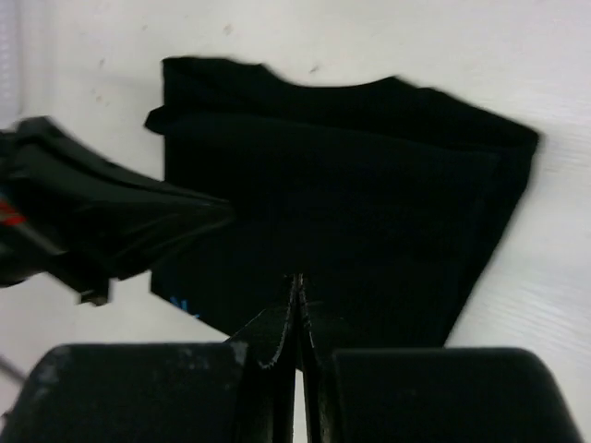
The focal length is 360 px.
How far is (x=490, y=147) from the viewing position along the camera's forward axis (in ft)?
0.78

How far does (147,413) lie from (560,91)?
0.28 meters

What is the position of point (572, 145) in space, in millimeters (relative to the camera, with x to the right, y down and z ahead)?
(169, -52, 225)

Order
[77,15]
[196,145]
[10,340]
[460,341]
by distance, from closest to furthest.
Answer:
[460,341]
[196,145]
[77,15]
[10,340]

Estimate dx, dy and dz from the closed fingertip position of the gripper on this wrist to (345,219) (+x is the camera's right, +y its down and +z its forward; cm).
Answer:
(3.5, -2.4, 13.6)

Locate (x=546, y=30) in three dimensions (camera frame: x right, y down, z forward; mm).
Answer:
(149, -120, 220)

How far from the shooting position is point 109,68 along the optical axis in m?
0.37

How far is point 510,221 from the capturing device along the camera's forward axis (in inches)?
9.74

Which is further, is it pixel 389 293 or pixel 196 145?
pixel 196 145

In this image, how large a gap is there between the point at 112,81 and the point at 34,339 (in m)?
0.41

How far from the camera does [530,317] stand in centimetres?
25.4

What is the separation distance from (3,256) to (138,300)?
0.24 metres

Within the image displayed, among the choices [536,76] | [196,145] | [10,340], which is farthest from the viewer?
[10,340]

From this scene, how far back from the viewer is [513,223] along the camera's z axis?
24.7cm

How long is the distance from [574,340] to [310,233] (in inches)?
7.93

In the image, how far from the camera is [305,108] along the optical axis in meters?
0.29

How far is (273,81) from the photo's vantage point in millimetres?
295

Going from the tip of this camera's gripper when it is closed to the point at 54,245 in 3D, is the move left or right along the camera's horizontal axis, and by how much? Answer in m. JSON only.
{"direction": "left", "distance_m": 0.130}

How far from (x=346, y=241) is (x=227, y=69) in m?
0.18

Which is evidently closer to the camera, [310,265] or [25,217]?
[25,217]

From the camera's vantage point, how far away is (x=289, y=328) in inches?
3.50

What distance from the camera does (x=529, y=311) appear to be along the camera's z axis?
25.3 cm

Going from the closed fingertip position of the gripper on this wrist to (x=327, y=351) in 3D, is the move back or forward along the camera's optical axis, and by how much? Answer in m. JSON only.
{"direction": "back", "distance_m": 0.077}

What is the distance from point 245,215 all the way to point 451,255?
174mm

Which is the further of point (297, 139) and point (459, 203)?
point (297, 139)

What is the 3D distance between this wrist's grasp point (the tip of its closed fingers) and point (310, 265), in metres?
0.16

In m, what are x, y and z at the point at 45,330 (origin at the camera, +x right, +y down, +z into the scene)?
(-0.370, 0.149, 0.516)
